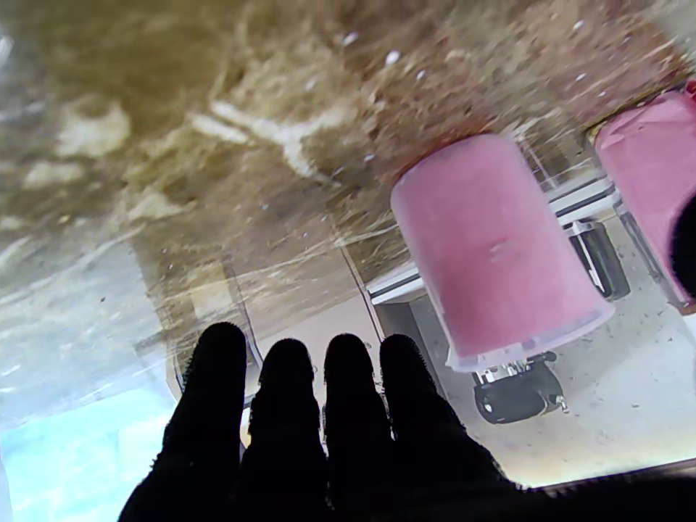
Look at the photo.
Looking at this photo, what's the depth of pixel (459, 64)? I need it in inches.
3.9 in
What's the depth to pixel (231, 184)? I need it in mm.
117 mm
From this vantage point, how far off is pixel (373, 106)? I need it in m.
0.104 m
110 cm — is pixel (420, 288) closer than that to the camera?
yes
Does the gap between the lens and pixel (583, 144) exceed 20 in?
no
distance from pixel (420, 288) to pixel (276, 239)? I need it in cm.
48.4 cm
